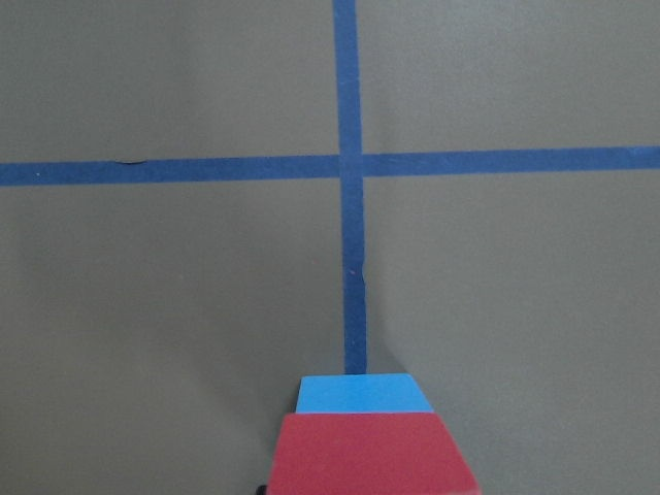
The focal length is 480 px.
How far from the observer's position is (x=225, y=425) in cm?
21.3

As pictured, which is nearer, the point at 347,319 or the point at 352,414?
the point at 352,414

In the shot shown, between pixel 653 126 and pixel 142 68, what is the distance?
0.224 metres

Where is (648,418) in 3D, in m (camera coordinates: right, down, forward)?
(0.142, 0.075, 0.213)

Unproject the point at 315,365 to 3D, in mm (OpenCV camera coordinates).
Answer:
(-7, 51, 212)

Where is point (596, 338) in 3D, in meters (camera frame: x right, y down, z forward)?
(0.118, 0.040, 0.212)

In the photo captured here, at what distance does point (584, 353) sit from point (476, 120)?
0.372 ft

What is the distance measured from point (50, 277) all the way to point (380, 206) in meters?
0.149

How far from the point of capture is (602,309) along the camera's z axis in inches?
8.32

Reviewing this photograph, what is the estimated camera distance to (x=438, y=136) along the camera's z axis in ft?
0.686

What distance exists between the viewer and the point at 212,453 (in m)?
0.213

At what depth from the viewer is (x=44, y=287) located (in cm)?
21.1

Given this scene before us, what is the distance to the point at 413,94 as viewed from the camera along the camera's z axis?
208 millimetres

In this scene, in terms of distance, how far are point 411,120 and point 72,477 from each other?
21.9 centimetres

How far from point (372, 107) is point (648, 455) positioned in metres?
0.198

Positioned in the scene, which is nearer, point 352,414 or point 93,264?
point 352,414

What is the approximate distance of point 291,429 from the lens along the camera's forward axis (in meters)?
0.153

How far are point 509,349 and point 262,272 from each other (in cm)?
11.4

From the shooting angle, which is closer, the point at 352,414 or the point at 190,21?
the point at 352,414

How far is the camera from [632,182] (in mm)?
210

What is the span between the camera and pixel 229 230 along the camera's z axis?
21.0 centimetres
